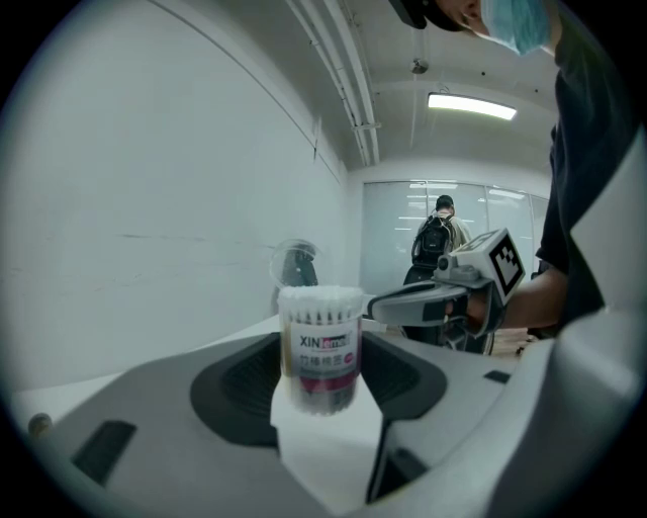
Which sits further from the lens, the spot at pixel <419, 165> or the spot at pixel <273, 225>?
spot at pixel <419, 165>
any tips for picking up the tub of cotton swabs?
grip it gently around the sides and keep it upright so the clear plastic doesn't get squashed.
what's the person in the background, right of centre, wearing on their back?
a black backpack
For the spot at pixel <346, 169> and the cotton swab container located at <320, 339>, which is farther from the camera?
spot at pixel <346, 169>
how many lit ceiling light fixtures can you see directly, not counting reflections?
there's one lit fixture on the ceiling.
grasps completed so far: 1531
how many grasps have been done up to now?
1531 grasps have been completed so far.
